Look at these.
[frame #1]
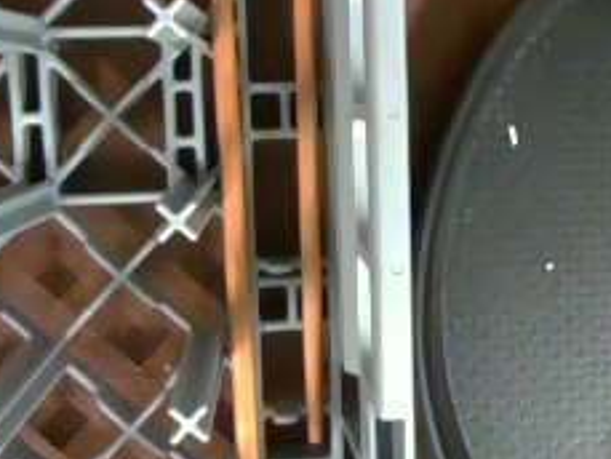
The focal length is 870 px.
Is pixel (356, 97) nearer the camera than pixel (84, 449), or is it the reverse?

pixel (356, 97)

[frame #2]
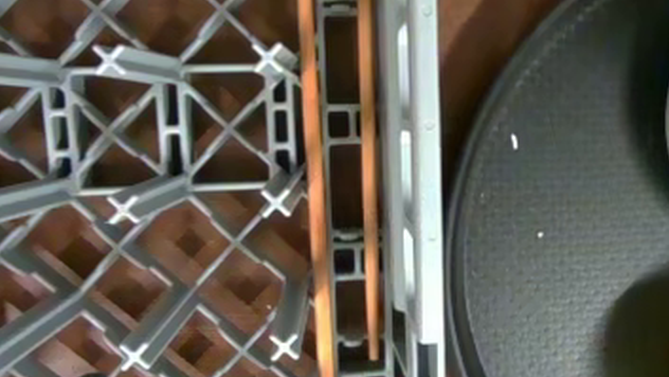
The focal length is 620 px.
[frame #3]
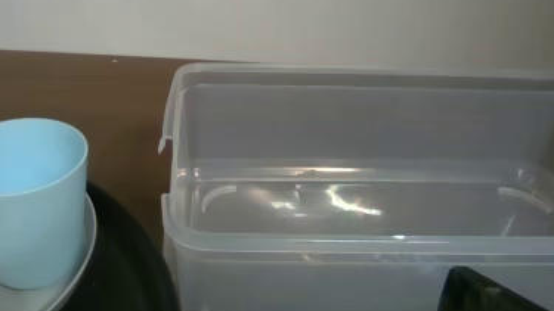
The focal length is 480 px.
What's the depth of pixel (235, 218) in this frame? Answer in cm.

36.3

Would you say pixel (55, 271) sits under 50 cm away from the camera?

Yes.

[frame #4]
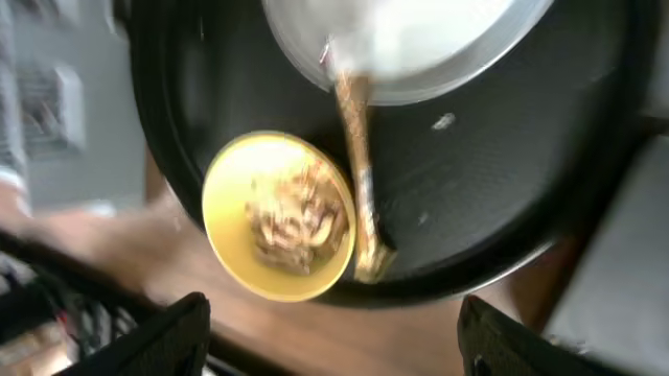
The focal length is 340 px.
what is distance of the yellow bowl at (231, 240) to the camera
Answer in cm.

26.6

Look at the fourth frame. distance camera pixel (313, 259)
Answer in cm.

25.9

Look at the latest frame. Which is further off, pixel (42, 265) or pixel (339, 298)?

pixel (42, 265)

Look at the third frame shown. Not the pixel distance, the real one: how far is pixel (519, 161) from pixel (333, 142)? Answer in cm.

16.3

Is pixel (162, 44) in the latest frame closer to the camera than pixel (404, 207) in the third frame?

Yes.

